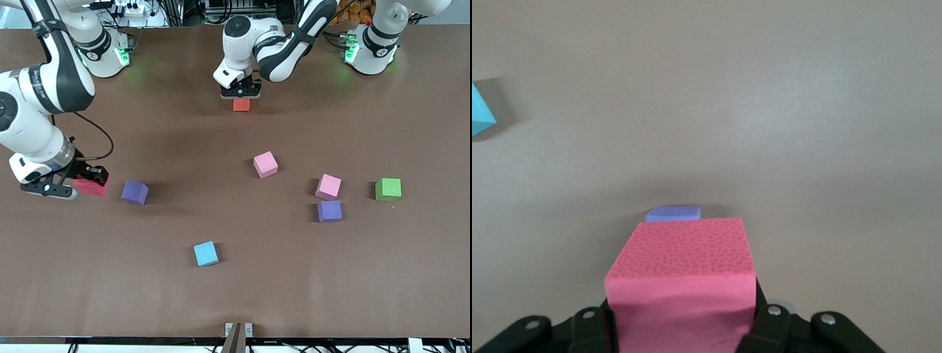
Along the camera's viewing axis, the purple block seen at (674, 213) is 33 cm out.
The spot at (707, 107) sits 36 cm from the camera.
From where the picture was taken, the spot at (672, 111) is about 36 cm away.
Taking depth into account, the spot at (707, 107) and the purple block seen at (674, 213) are 14 cm apart.
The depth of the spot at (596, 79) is 36 cm.
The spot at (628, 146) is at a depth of 37 cm.
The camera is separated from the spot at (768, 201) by 37 cm.
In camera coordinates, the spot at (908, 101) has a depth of 35 cm.
